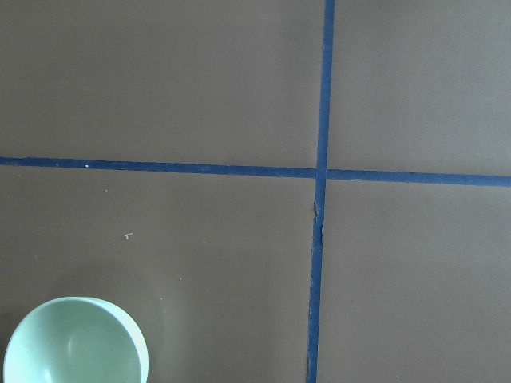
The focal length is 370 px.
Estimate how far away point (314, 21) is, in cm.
38.8
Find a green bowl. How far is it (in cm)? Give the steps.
Location: (75, 339)
Edges: (10, 339), (144, 339)
Size in pixels = 144 - 10 = 134 px
Physical size ≈ 12.7 cm
Depth = focal length × physical size / size in pixels = 370 × 12.7 / 134 = 35.1 cm
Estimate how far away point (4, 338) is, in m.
0.406
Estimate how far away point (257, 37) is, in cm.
39.4
